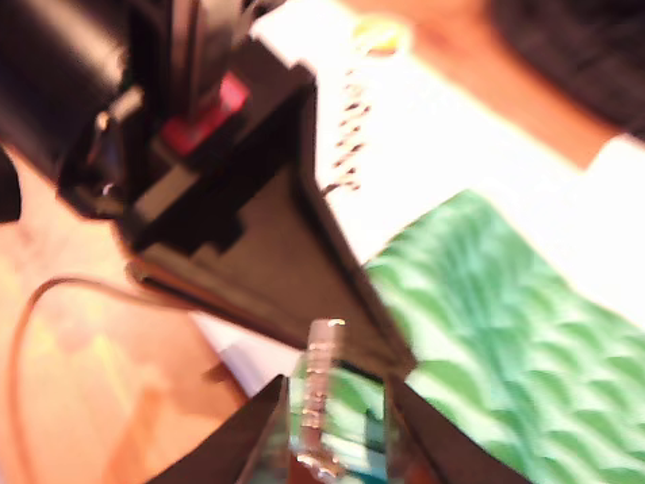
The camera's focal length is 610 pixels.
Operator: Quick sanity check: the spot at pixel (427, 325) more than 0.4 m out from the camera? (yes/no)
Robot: No.
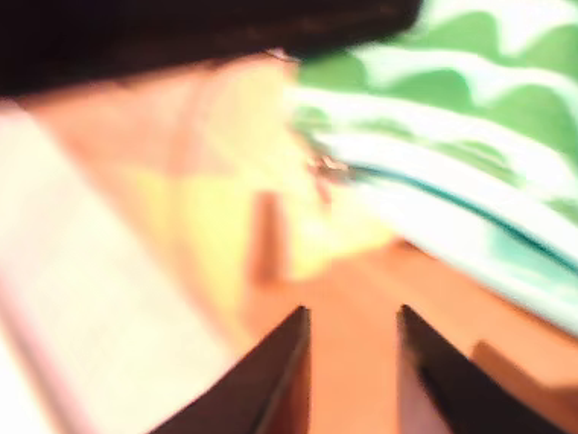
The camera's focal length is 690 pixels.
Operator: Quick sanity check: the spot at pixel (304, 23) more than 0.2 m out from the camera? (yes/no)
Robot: No.
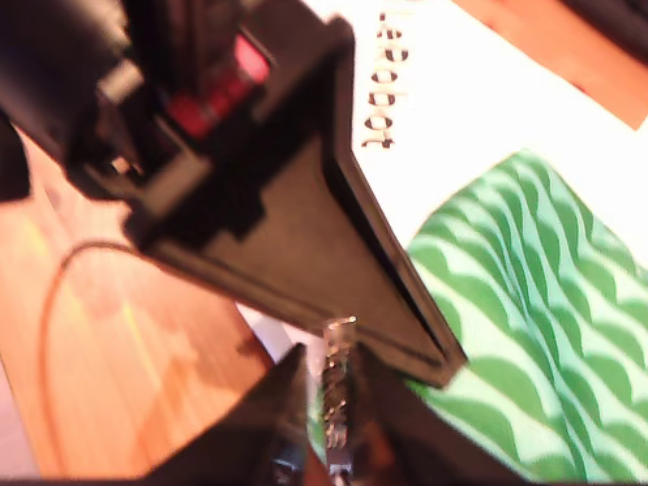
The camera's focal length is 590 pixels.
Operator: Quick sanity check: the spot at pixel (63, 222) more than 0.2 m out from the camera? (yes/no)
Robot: Yes.
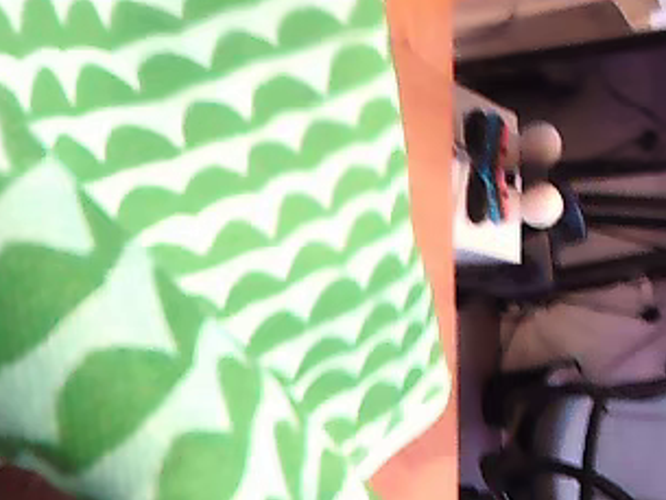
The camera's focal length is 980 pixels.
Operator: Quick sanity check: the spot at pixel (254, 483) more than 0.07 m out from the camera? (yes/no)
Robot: Yes.
